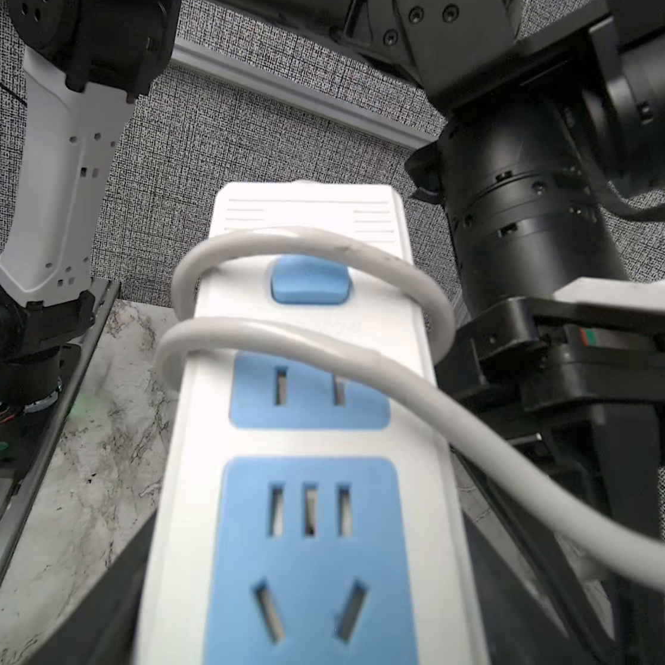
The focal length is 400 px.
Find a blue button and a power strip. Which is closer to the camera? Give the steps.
Blue button: at (310, 282), depth ≈ 9.9 cm
Power strip: at (310, 562), depth ≈ 7.0 cm
Compare the depths: 7.0 < 9.9
Closer to the camera: power strip
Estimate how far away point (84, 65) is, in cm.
27.6
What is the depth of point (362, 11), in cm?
18.1
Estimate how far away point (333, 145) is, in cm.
75.8
